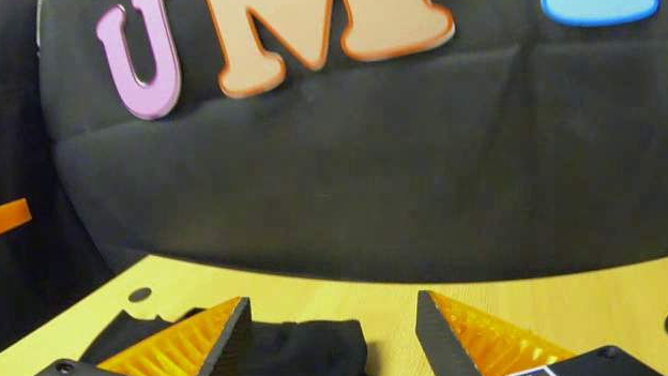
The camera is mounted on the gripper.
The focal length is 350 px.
Is the spot at pixel (328, 318) more than 0.2 metres from where the picture was taken?
yes

Is the spot at pixel (363, 133) more than 0.76 metres from where the picture was taken?
no

Is the spot at pixel (393, 28) more than 0.2 metres from where the picture was taken?
yes

Is the spot at pixel (281, 78) more than 0.9 metres from where the picture was taken?
no

Is the spot at pixel (545, 366) more than 0.14 metres from where the picture was taken?
no

Is the spot at pixel (544, 164) more than 0.16 metres from where the picture was taken?
yes

From the camera, how far is the spot at pixel (454, 128) in m? Round it. Leave out the unit.
0.42

